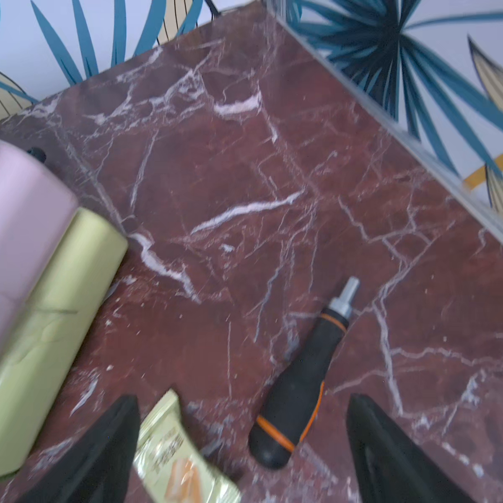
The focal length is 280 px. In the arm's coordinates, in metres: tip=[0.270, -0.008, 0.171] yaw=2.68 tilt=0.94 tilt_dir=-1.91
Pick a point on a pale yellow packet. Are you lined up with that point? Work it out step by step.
Pale yellow packet: at (181, 457)
Spot straight below the gripper: (270, 404)
Gap right in the picture ≈ -0.068 m
Gap up in the picture ≈ -0.035 m
Picture right, in the arm's axes = (cos(yaw), sin(yaw)) = (cos(2.68), sin(2.68)) = (-0.895, 0.445)
Picture up, in the arm's axes = (-sin(yaw), cos(yaw)) = (-0.445, -0.895)
Move = gap right × picture right + gap up × picture up = -0.068 × (-0.895, 0.445) + (-0.035) × (-0.445, -0.895) = (0.076, 0.001) m
New position = tip + move = (0.270, -0.008) + (0.076, 0.001) = (0.346, -0.007) m
Distance to move = √(0.076² + 0.001²) = 0.076 m
Lined up (within 0.02 m)? 0.076 ≥ 0.02, so no
